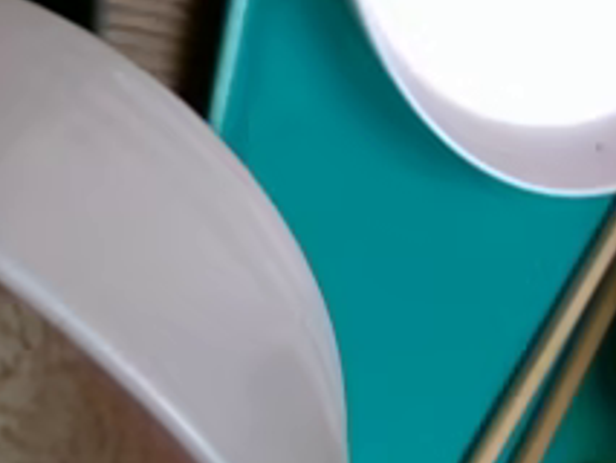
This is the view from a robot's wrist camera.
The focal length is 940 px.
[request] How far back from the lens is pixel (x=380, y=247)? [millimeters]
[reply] Estimated at 248 mm.
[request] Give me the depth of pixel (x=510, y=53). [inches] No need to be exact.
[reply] Looks like 10 in.
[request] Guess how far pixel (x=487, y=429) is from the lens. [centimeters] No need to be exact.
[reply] About 29 cm from the camera.
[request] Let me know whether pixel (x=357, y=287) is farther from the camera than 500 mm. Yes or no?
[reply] no
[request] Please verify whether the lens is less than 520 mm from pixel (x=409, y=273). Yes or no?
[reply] yes
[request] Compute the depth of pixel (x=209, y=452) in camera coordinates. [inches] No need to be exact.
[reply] Looks like 3 in.
